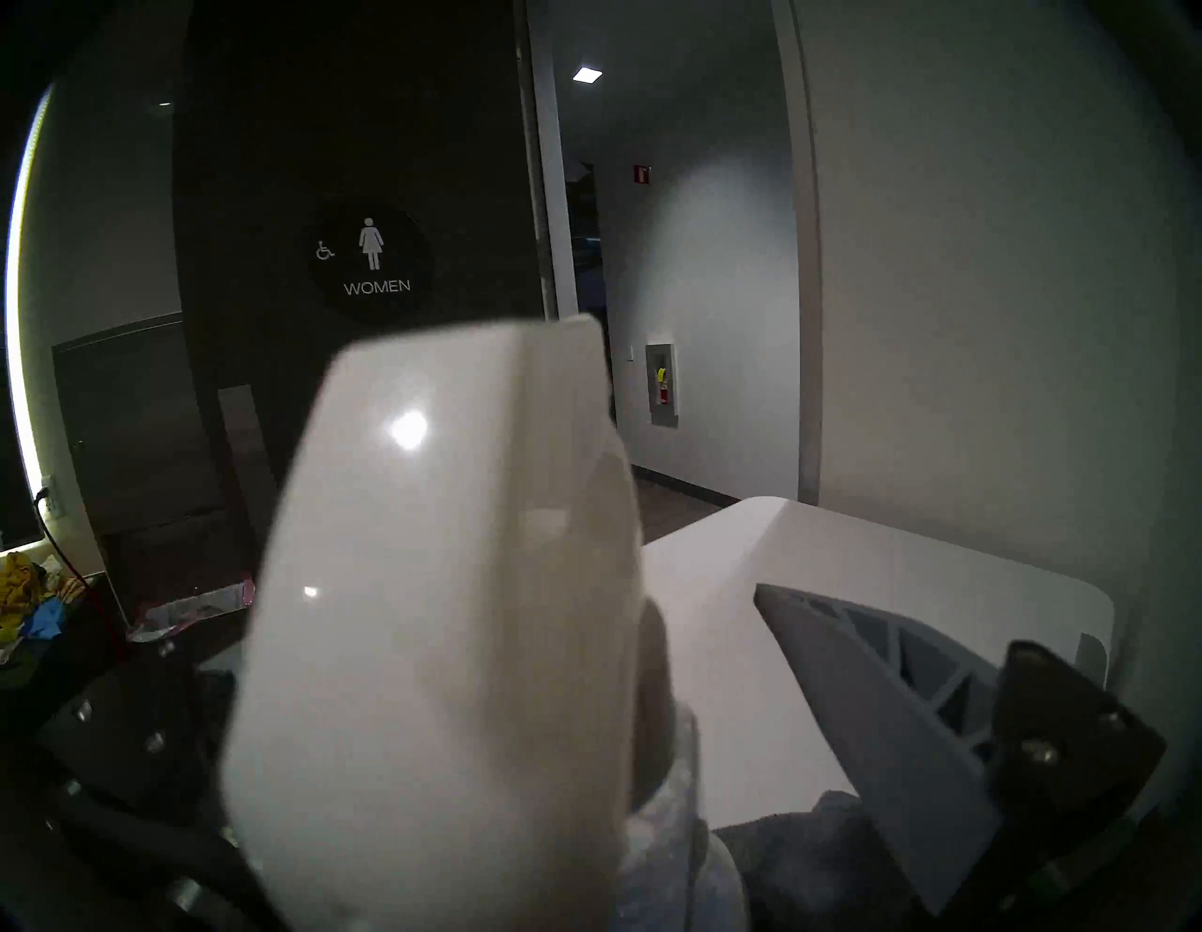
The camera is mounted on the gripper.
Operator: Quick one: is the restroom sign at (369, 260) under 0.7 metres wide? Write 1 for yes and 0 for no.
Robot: 1
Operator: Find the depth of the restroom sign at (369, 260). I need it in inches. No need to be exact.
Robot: about 41 inches
